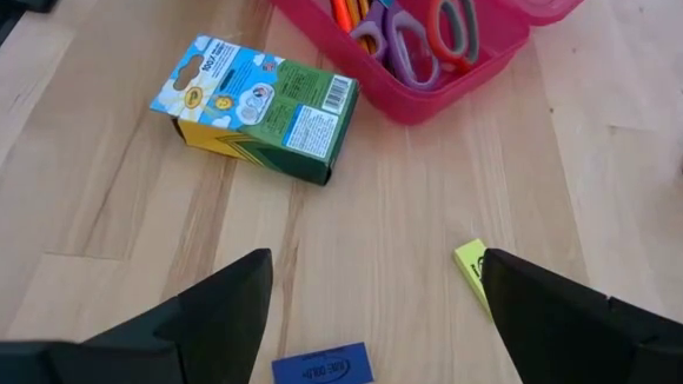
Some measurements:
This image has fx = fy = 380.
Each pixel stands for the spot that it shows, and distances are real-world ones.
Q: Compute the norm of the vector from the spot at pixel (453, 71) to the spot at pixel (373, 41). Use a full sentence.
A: The spot at pixel (373, 41) lies at a distance from the spot at pixel (453, 71) of about 65 mm.
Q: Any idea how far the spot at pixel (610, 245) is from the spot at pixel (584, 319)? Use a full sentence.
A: Taking depth into account, the spot at pixel (610, 245) and the spot at pixel (584, 319) are 234 mm apart.
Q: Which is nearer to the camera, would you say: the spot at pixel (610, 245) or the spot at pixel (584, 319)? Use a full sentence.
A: Between the spot at pixel (610, 245) and the spot at pixel (584, 319), the one that comes first in depth is the spot at pixel (584, 319).
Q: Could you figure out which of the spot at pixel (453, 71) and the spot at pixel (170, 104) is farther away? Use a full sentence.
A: Comparing the spot at pixel (453, 71) with the spot at pixel (170, 104), the object at greater depth is the spot at pixel (453, 71).
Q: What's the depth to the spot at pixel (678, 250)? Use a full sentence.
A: Seen from the camera, the spot at pixel (678, 250) lies at a depth of 261 mm.
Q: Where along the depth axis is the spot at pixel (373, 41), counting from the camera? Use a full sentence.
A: The range from the camera to the spot at pixel (373, 41) is 294 mm.
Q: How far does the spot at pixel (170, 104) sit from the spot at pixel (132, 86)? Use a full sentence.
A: The spot at pixel (132, 86) and the spot at pixel (170, 104) sit about 61 mm from each other.
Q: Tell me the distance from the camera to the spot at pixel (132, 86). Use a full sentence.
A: The camera sees the spot at pixel (132, 86) at a depth of 269 mm.
